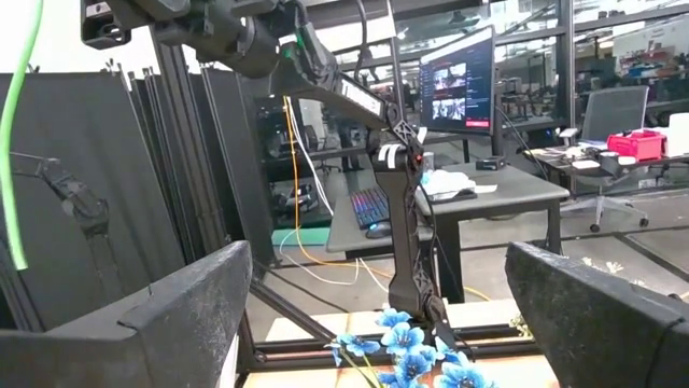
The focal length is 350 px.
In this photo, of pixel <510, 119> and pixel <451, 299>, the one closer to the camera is pixel <451, 299>.
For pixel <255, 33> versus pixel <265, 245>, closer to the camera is pixel <255, 33>.
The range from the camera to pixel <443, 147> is eleven feet.
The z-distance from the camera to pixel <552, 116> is eleven feet.
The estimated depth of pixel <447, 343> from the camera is two feet.
